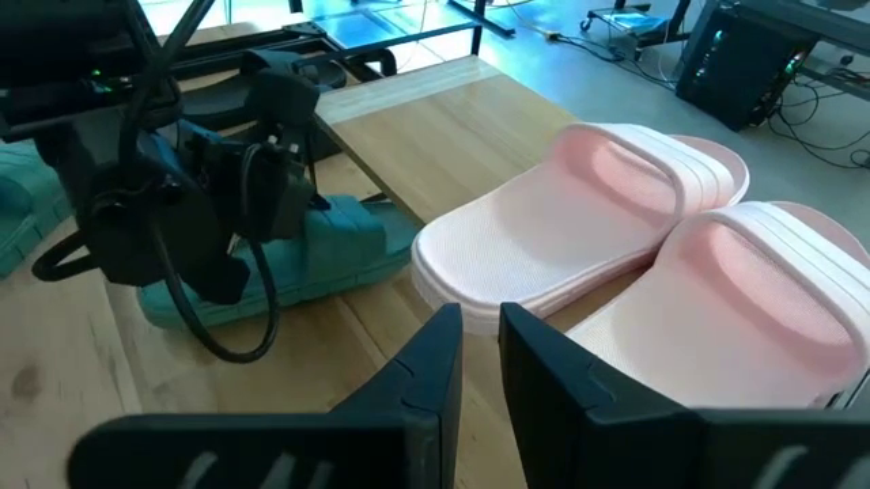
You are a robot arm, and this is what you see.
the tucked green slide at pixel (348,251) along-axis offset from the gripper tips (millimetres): 271
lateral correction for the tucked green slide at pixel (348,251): left
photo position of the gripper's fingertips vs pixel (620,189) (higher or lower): lower
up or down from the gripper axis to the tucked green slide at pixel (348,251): down
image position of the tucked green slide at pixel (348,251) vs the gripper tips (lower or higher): higher
